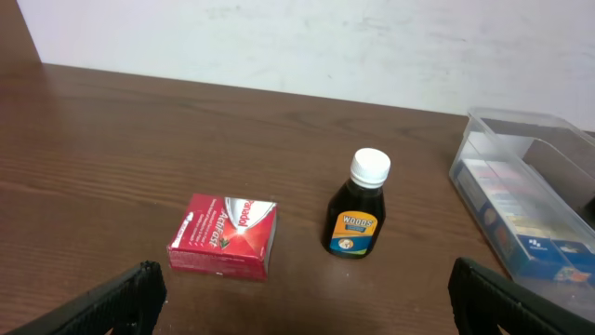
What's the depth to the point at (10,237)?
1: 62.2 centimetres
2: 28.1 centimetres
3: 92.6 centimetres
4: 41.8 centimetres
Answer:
2
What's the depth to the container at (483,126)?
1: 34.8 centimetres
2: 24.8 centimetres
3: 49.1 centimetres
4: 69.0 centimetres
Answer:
1
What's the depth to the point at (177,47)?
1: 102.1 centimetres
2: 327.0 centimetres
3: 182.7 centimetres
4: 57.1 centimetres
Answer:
4
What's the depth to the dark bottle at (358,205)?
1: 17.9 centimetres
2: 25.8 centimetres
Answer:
2
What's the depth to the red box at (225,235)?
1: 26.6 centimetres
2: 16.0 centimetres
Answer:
1
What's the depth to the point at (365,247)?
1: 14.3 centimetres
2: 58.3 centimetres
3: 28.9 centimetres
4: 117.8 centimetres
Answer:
3
